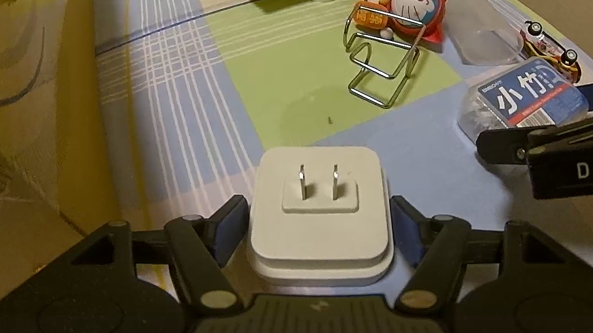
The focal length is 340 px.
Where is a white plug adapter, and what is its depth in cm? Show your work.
Position in the image: (321, 228)
Edges: (251, 217), (389, 216)
Span in the image = sqrt((389 - 251)**2 + (217 - 216)**2) = 138 px
True span ~ 5.4 cm
Distance = focal length * true span / span in the image = 340 * 5.4 / 138 = 13.3 cm
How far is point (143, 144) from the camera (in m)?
0.19
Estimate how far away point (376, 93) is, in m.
0.22
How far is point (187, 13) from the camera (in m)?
0.29
